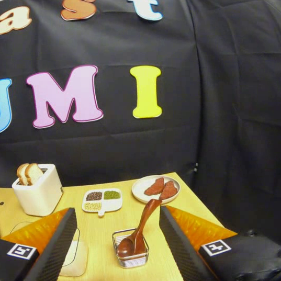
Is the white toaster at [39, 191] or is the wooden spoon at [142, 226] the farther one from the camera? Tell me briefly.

Looks like the white toaster.

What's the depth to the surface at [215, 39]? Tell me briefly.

The camera is 73.1 centimeters from the surface at [215, 39].

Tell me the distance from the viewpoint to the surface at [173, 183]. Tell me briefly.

Somewhere near 67.5 centimeters.

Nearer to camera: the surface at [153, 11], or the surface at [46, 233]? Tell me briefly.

The surface at [46, 233] is nearer.

